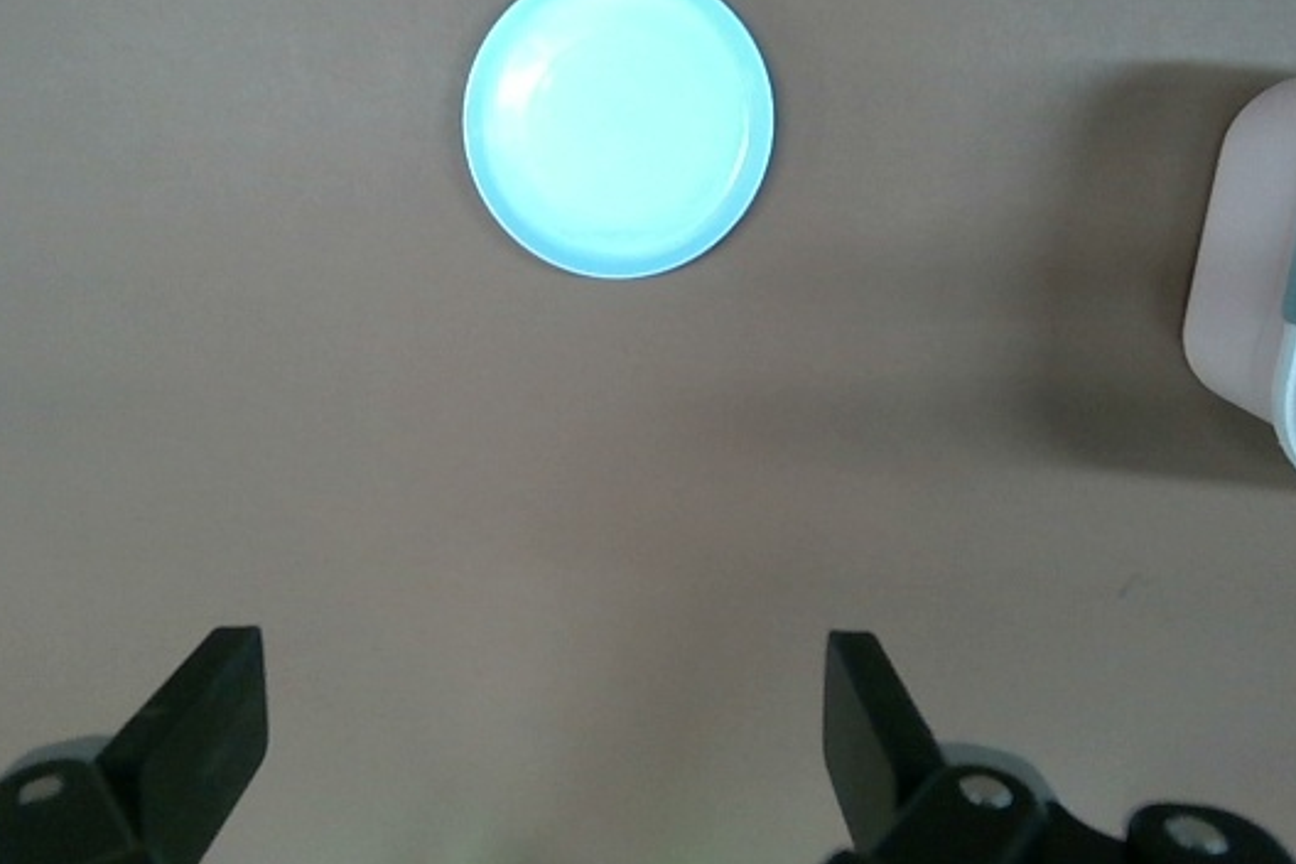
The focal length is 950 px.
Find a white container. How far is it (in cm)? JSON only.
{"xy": [1294, 315], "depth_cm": 44.4}
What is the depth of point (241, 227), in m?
0.605
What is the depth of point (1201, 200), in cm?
58.0
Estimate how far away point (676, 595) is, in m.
0.639
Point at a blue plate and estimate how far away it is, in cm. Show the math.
Location: (617, 121)
Opposite edges: (465, 121), (771, 121)
Size in pixels = 771 - 465 = 306 px
Physical size ≈ 18.4 cm
Depth = focal length × physical size / size in pixels = 950 × 18.4 / 306 = 57.1 cm
